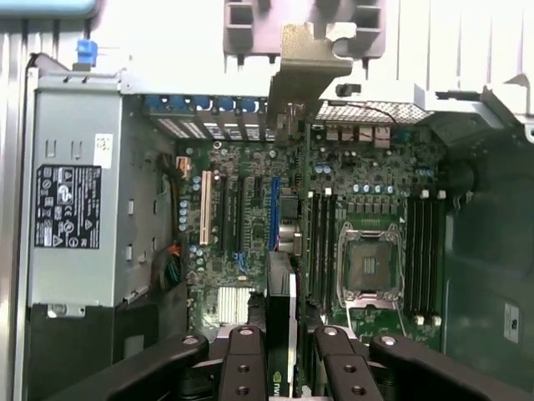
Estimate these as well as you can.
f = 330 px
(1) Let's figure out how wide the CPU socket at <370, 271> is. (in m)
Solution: ~0.077 m
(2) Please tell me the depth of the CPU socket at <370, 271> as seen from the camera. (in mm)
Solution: ~392 mm
